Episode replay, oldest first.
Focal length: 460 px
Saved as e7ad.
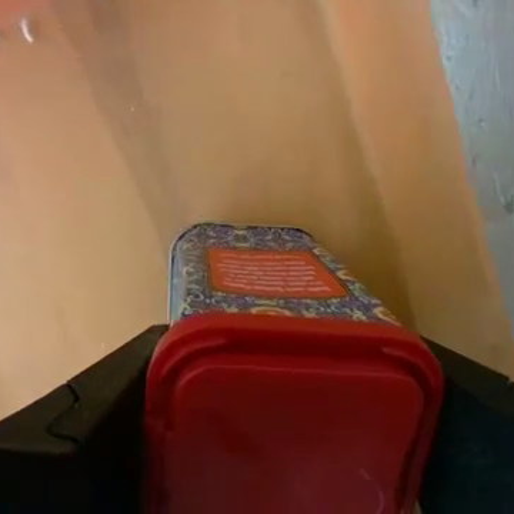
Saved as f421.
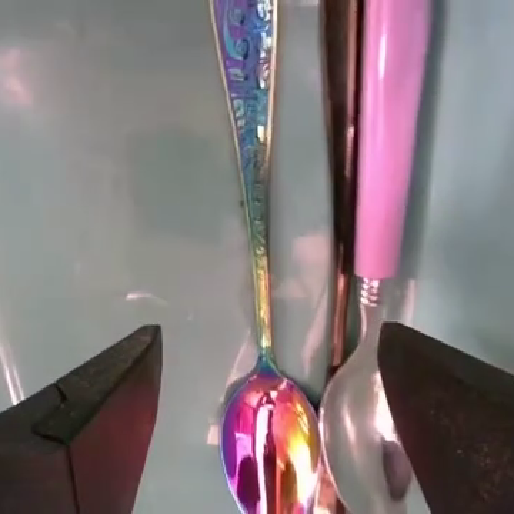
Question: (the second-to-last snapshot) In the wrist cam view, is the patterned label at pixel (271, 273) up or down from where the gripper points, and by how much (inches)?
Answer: up: 0.7

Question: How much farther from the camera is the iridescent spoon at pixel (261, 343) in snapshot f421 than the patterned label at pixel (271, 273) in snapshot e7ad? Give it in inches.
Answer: 2.1

